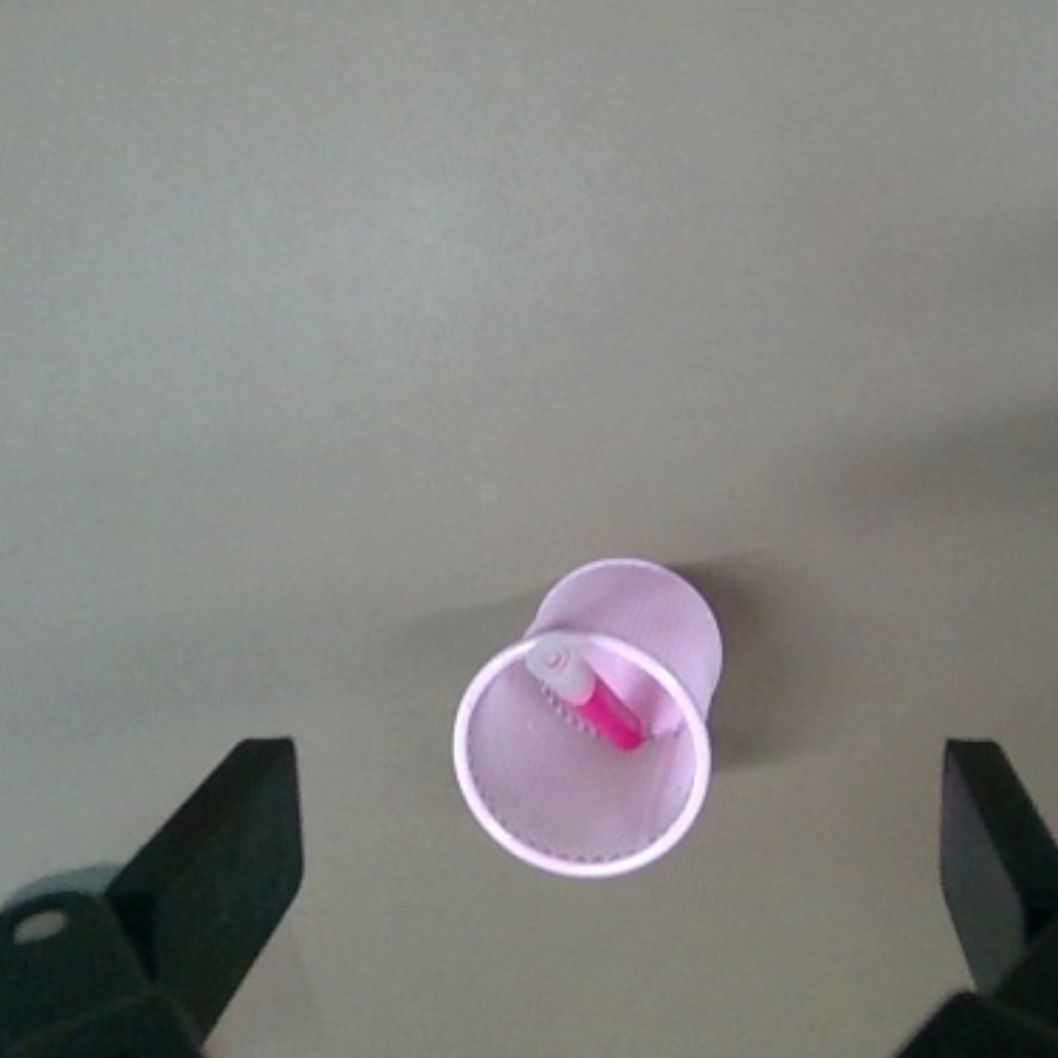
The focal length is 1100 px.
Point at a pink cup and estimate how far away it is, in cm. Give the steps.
Pixel: (579, 805)
Opposite edges: (569, 872), (602, 561)
Apparent span = √((602 - 569)² + (872 - 561)²) = 313 px
True span ≈ 12.4 cm
Depth = focal length · true span / apparent span = 1100 · 12.4 / 313 = 43.6 cm
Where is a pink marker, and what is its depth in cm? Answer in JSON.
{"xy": [554, 661], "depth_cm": 36.0}
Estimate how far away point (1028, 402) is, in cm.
43.9
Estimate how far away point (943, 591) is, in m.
0.454
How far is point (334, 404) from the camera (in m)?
0.470
